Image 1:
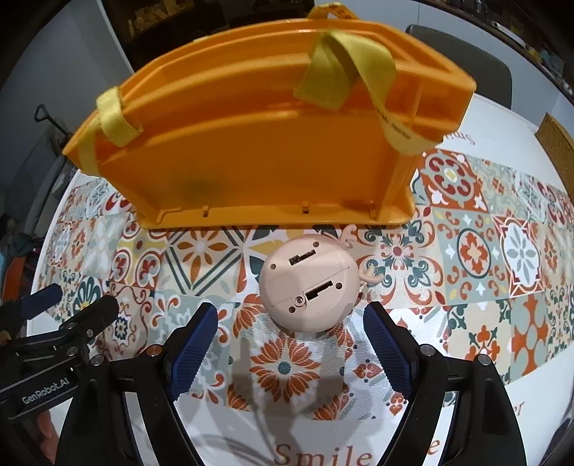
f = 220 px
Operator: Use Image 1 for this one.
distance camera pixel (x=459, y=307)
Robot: Pixel (x=459, y=307) lies at roughly 14.9 cm from the camera.
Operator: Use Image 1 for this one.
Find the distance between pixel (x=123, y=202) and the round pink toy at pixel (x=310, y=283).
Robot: The distance from pixel (x=123, y=202) to the round pink toy at pixel (x=310, y=283) is 29.7 cm.
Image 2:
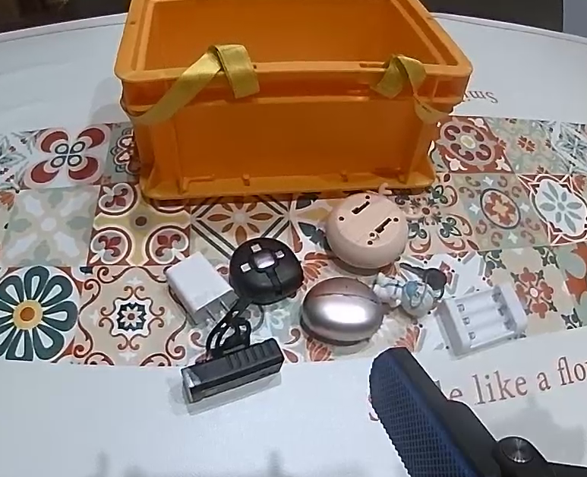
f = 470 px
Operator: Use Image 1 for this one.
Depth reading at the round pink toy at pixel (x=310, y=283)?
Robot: The estimated depth of the round pink toy at pixel (x=310, y=283) from the camera is 14.1 cm.
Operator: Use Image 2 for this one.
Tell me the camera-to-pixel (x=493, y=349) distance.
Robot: Measured from the camera, pixel (x=493, y=349) is 36.8 cm away.
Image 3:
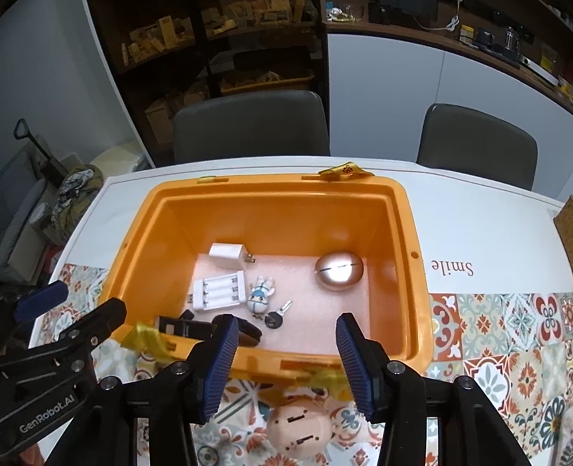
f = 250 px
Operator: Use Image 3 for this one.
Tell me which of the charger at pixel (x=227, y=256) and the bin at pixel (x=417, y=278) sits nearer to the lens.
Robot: Comparing the charger at pixel (x=227, y=256) and the bin at pixel (x=417, y=278), the smaller distance from the camera belongs to the bin.
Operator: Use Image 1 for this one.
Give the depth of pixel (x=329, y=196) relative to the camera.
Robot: Seen from the camera, pixel (x=329, y=196) lies at a depth of 17.5 cm.
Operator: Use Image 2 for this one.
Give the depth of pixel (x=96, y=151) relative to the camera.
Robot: The camera is separated from pixel (x=96, y=151) by 46.3 cm.
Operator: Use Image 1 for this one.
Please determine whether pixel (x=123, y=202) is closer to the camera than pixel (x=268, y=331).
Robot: no
